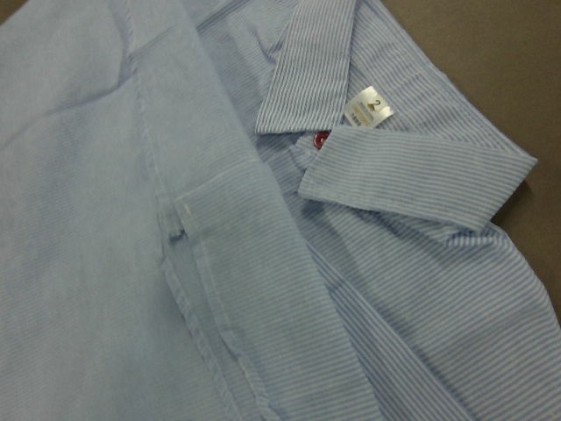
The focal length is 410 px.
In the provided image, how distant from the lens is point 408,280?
0.679ft

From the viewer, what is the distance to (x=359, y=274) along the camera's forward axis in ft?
0.715

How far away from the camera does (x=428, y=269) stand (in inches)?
8.10

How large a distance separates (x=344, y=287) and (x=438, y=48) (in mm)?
158

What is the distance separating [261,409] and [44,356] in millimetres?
154

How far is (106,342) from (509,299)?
0.228 meters

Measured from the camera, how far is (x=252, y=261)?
0.230 m

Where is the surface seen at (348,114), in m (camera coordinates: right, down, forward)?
(0.041, -0.058, 0.249)

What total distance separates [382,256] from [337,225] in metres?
0.031

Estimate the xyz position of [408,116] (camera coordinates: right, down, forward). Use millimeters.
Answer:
(74, -54, 237)

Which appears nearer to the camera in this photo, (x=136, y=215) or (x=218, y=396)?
(x=218, y=396)

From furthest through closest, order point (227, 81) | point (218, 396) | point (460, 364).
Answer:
point (227, 81), point (218, 396), point (460, 364)

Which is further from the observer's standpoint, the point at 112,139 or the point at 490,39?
the point at 112,139

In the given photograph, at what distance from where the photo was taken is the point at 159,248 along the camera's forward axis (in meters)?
0.256

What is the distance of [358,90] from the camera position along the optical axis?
0.819 feet

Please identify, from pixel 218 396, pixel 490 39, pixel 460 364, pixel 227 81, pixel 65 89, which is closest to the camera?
pixel 460 364

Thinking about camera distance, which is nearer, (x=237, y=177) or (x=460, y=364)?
(x=460, y=364)

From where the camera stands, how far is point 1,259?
11.75 inches

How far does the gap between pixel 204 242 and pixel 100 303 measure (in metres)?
0.082

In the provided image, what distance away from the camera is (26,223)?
0.300 m

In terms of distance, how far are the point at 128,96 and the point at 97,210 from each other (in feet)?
0.290

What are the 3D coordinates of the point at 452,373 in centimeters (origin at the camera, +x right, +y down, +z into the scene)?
(8.0, 7.7, 19.0)

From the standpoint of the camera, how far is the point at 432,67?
24.4cm
